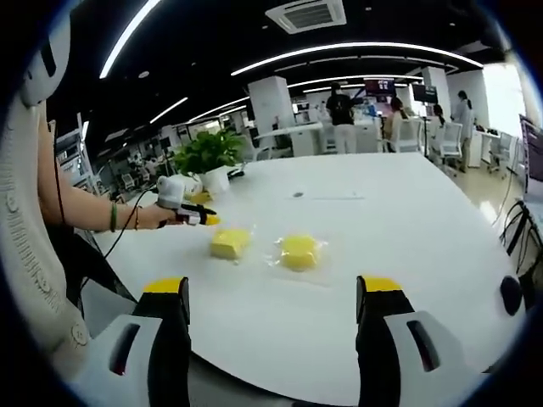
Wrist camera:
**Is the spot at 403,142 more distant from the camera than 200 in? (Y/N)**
N

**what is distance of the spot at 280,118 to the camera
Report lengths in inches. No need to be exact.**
209

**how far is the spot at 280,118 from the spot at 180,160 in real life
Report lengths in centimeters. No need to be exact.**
517

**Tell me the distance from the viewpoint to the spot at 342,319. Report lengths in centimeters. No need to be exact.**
23

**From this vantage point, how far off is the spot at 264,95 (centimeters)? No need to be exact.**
513

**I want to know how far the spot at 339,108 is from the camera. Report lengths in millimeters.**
2381

